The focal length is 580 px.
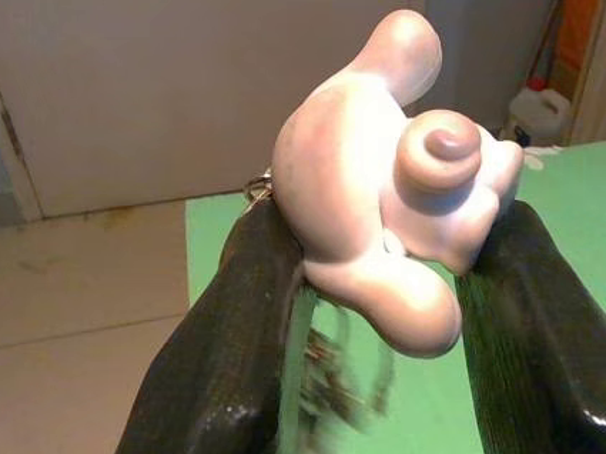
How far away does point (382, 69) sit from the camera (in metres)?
0.087

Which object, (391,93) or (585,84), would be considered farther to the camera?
(585,84)

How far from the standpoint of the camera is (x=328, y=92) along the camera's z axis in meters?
0.083

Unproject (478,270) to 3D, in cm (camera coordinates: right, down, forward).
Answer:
(2.4, 0.6, 8.0)

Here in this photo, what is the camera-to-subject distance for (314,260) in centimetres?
7.9

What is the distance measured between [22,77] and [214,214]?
787mm

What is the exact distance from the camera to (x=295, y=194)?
0.077 m

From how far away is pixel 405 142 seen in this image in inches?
2.97

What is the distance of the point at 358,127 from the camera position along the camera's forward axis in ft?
0.258

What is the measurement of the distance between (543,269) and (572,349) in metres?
0.012

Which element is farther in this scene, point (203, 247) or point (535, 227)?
point (203, 247)

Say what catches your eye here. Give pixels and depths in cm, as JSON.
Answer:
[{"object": "pale pink figurine keychain", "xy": [382, 176], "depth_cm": 7.7}]

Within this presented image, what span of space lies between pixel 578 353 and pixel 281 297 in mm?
33

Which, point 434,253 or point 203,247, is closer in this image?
point 434,253

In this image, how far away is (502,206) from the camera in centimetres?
7.9

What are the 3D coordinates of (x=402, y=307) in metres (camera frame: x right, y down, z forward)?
(0.013, 0.010, 0.074)

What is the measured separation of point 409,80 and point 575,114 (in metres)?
1.131

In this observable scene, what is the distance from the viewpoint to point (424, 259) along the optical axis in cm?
7.7
